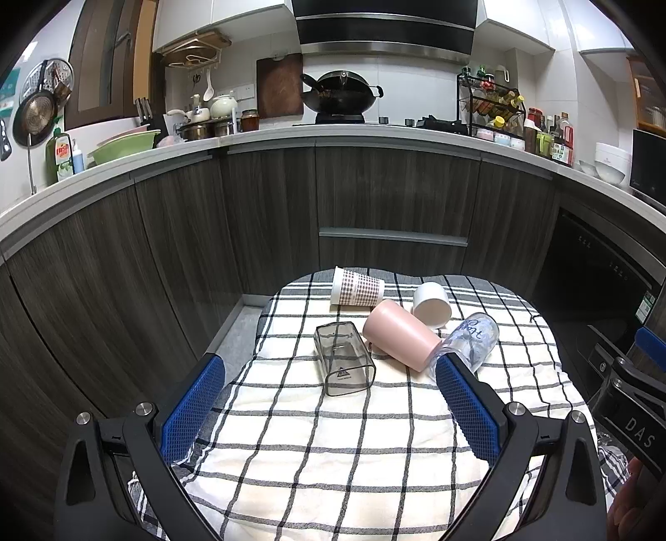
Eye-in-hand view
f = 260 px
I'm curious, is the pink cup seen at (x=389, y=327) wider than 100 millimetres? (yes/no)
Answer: No.
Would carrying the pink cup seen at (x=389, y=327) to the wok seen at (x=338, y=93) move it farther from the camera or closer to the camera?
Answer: Farther.
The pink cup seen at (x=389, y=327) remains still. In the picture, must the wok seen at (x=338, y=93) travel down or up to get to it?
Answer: Down.
